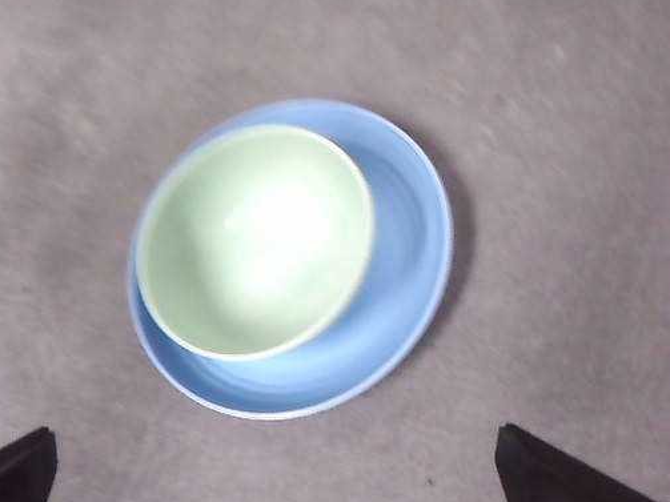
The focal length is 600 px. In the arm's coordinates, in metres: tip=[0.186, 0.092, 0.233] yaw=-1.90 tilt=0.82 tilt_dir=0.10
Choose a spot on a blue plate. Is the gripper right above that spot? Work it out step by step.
Blue plate: at (308, 380)
Going straight down, the gripper lands at: (444, 498)
Error right in the image ≈ -0.071 m
Error up in the image ≈ 0.065 m
Image right, in the arm's axes = (cos(yaw), sin(yaw)) = (cos(-1.90), sin(-1.90)) = (-0.323, -0.946)
Image up, in the arm's axes = (-sin(yaw), cos(yaw)) = (0.946, -0.323)
Move = error right × image right + error up × image up = -0.071 × (-0.323, -0.946) + 0.065 × (0.946, -0.323) = (0.084, 0.046) m
New position = tip + move = (0.186, 0.092) + (0.084, 0.046) = (0.270, 0.138) m
Length of the move = √(0.084² + 0.046²) = 0.096 m
Lined up (within 0.02 m)? 0.096 ≥ 0.02, so no
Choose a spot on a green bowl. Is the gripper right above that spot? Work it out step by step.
Green bowl: at (257, 229)
Going straight down, the gripper lands at: (444, 498)
Error right in the image ≈ -0.100 m
Error up in the image ≈ 0.163 m
Image right, in the arm's axes = (cos(yaw), sin(yaw)) = (cos(-1.90), sin(-1.90)) = (-0.323, -0.946)
Image up, in the arm's axes = (-sin(yaw), cos(yaw)) = (0.946, -0.323)
Move = error right × image right + error up × image up = -0.100 × (-0.323, -0.946) + 0.163 × (0.946, -0.323) = (0.186, 0.042) m
New position = tip + move = (0.186, 0.092) + (0.186, 0.042) = (0.372, 0.134) m
Length of the move = √(0.186² + 0.042²) = 0.191 m
Lined up (within 0.02 m)? 0.191 ≥ 0.02, so no
